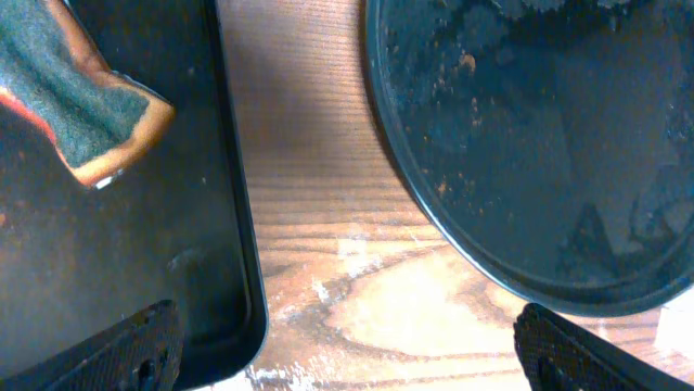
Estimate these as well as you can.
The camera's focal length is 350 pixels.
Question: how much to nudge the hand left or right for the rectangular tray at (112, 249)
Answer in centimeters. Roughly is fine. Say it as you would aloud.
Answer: left: twelve centimetres

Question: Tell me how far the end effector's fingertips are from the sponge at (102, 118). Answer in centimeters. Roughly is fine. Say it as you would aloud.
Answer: fifteen centimetres

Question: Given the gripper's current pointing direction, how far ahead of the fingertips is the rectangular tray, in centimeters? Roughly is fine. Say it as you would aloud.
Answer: eight centimetres

